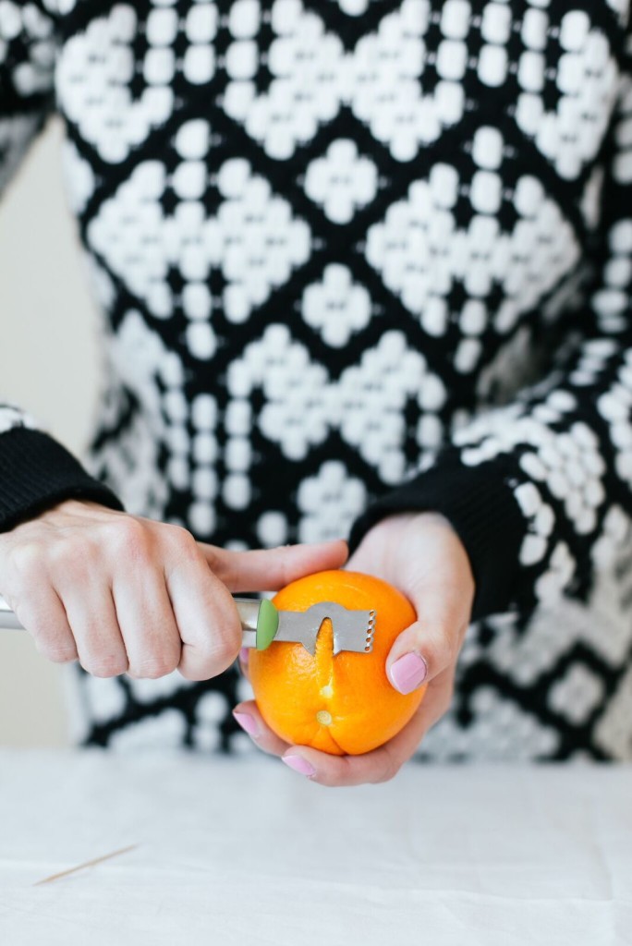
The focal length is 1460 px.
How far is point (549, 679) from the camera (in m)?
0.82
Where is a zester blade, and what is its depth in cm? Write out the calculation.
Pixel: (341, 624)
Edge pixels: (279, 624), (373, 630)
Span in pixels = √((373 - 279)² + (630 - 624)²) = 94 px
Actual span ≈ 4.0 cm
Depth = focal length · actual span / span in pixels = 1460 · 4.0 / 94 = 62.1 cm
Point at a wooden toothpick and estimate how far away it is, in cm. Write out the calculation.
Pixel: (86, 865)
Edge pixels: (33, 885), (137, 844)
Span in pixels = √((137 - 33)² + (885 - 844)²) = 112 px
Actual span ≈ 4.9 cm
Depth = focal length · actual span / span in pixels = 1460 · 4.9 / 112 = 63.9 cm
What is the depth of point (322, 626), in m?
0.62
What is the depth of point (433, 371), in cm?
78.1
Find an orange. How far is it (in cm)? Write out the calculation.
Pixel: (338, 680)
Edge pixels: (319, 748), (355, 573)
Span in pixels = √((355 - 319)² + (748 - 573)²) = 179 px
Actual span ≈ 7.7 cm
Depth = focal length · actual span / span in pixels = 1460 · 7.7 / 179 = 62.8 cm
